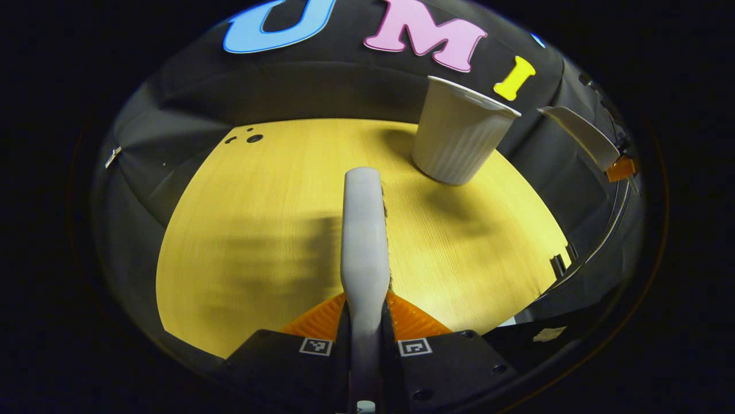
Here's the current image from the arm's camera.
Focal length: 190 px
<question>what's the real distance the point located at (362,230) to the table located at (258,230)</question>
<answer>0.228 m</answer>
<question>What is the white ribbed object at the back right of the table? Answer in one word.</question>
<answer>Bin</answer>
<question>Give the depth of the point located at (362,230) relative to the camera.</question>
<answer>0.129 m</answer>
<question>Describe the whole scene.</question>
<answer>A gripper with orange fingers holds a long grey object above a light wooden table, with a white ribbed container toward the back. Dark fabric surrounds the table, and large blue, pink and yellow letters hang on it. At the right, a pale object is next to another orange part.</answer>
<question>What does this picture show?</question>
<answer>It shows a wide-angle view of a gripper holding a grey object over a wooden table, with dark fabric and colourful letters behind.</answer>
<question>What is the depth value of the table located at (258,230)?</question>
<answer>0.269 m</answer>
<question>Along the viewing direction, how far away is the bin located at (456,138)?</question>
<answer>0.314 m</answer>
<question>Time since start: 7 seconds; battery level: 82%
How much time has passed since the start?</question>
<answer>7 seconds have passed since the start.</answer>
